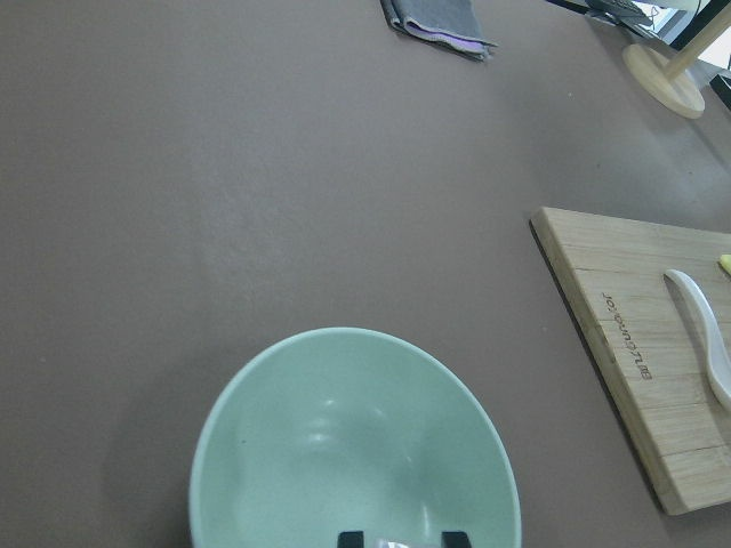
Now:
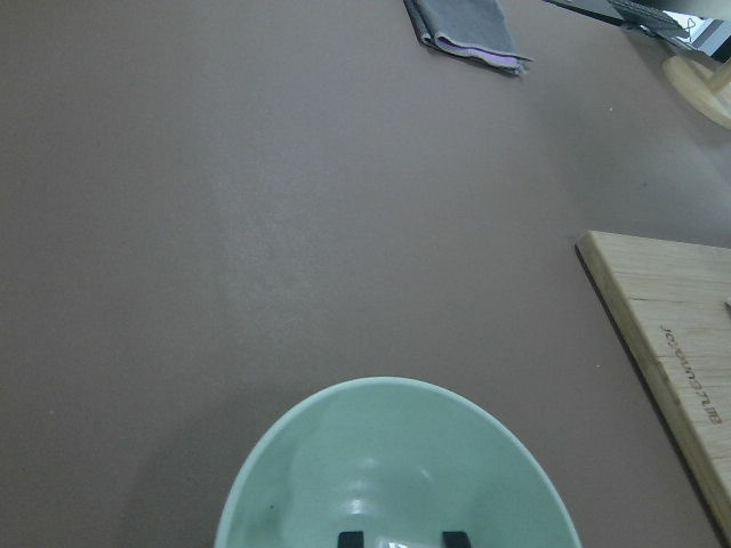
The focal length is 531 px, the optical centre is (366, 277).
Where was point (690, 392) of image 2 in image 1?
[625, 351]
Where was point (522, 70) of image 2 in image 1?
[487, 55]
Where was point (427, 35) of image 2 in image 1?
[397, 20]
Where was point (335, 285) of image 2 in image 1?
[303, 253]
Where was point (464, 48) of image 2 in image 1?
[431, 33]
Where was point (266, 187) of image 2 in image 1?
[240, 162]
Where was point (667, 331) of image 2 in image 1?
[608, 298]
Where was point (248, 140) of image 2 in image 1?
[223, 118]
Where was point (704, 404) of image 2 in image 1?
[637, 362]
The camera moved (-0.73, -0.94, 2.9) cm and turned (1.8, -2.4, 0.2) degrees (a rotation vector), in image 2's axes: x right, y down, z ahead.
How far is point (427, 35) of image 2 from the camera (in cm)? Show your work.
Same point in image 1: (397, 20)
Lens distortion: small
With the camera's turn undone = (397, 20) rotated by (-1.8, 2.4, -0.2) degrees = (418, 39)
Shift in x = 418 - 427 = -9 px, too small to triangulate
Depth by eye ~ 50.9 cm
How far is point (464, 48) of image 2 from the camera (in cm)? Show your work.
Same point in image 1: (431, 33)
Lens distortion: small
With the camera's turn undone = (431, 33) rotated by (-1.8, 2.4, -0.2) degrees = (452, 51)
Shift in x = 452 - 464 = -12 px
Pixels from centre = 452 - 366 = 86 px
Depth = (focal length * move right - pixels from centre * move ahead) / shift = (531 * (-0.73) - 86 * 2.9) / (-12) = (-387.63 - 249.4) / (-12) = -637.03 / (-12) = 53.1 cm
